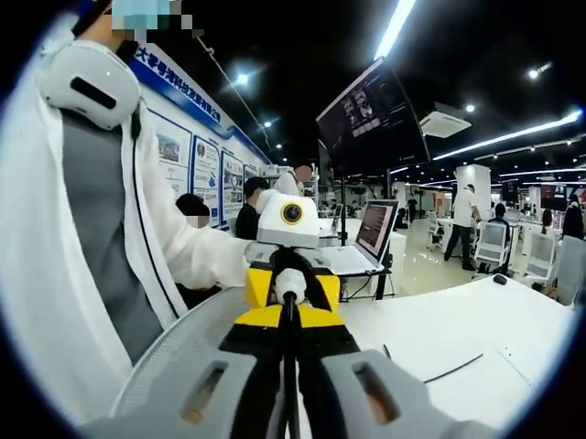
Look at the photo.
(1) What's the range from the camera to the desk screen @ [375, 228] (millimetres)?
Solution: Maybe 736mm.
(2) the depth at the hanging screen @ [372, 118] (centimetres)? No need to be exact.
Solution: The camera is 58cm from the hanging screen @ [372, 118].
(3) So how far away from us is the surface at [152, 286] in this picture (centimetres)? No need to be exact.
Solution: Close to 21cm.
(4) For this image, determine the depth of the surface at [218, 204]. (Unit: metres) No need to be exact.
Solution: Looks like 2.69m.
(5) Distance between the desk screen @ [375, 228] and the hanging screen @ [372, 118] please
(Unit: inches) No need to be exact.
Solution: Roughly 17in in a straight line.
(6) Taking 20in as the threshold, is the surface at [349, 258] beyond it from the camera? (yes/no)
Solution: Yes.
